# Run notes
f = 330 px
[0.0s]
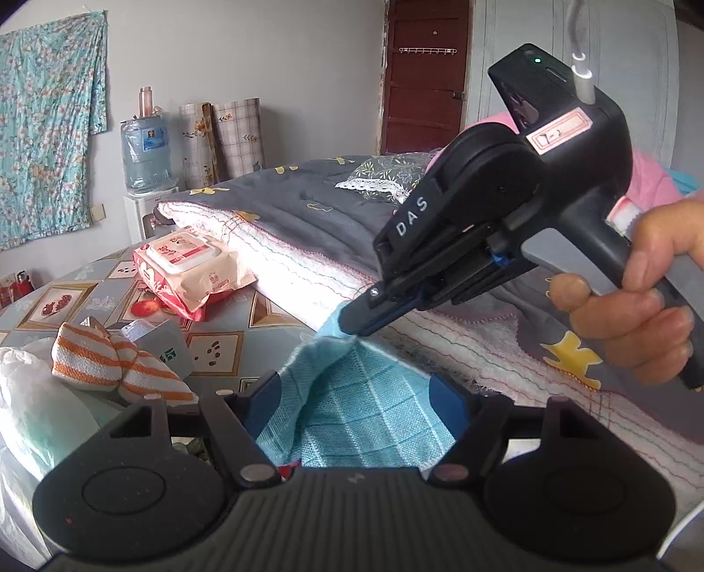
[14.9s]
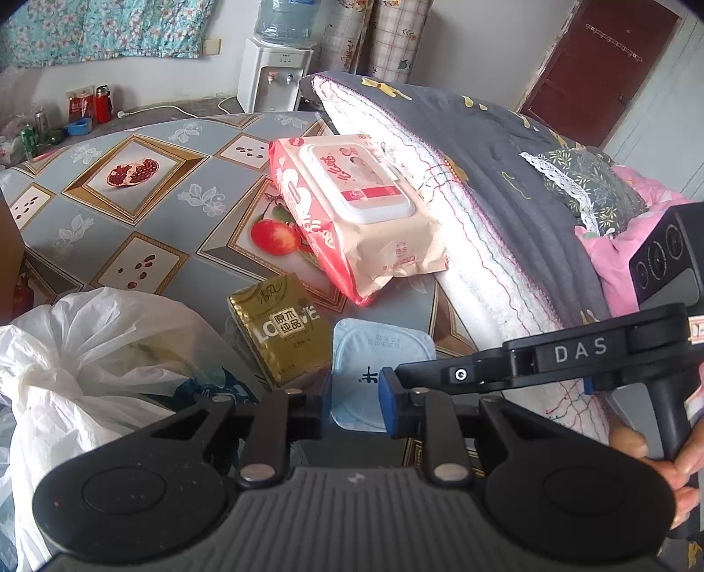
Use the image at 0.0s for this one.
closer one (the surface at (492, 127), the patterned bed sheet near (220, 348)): surface at (492, 127)
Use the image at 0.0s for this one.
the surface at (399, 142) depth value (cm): 274.4
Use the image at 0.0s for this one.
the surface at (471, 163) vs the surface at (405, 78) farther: surface at (405, 78)
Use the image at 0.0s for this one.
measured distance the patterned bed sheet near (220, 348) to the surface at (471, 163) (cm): 30.3
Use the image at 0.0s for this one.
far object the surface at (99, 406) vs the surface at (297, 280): surface at (297, 280)
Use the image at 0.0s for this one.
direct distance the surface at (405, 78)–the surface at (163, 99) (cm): 204.6
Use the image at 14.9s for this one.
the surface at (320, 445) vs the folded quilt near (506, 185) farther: folded quilt near (506, 185)
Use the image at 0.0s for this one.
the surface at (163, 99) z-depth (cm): 132.1
